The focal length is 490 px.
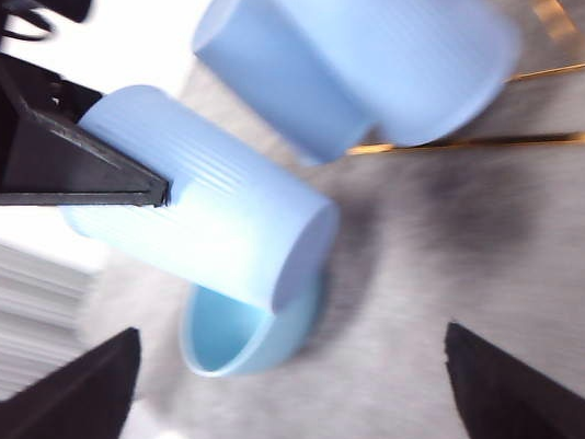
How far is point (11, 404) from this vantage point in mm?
86

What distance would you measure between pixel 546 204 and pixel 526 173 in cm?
2.2

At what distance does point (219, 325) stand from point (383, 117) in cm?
20.0

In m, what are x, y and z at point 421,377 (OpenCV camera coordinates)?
(0.067, 0.082, 0.257)

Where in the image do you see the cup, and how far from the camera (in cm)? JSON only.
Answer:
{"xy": [207, 227], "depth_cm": 20.3}

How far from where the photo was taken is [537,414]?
8.2 centimetres

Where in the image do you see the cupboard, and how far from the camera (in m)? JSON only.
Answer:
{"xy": [546, 8], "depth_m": 0.284}

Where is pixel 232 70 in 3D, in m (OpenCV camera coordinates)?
(-0.034, -0.086, 0.285)

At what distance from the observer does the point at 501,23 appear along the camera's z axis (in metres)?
0.232

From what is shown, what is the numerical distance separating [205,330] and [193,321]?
1.1 centimetres

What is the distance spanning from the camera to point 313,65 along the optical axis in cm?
28.2

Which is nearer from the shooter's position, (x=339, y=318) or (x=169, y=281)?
(x=339, y=318)

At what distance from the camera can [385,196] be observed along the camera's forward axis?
333mm

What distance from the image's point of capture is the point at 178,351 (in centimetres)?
48.7

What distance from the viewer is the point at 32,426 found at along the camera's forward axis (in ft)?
0.262

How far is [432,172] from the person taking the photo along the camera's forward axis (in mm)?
306

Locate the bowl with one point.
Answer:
(229, 350)

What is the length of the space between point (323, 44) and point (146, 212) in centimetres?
11.5

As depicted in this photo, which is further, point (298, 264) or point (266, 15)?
point (266, 15)

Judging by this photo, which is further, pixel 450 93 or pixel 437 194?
pixel 437 194
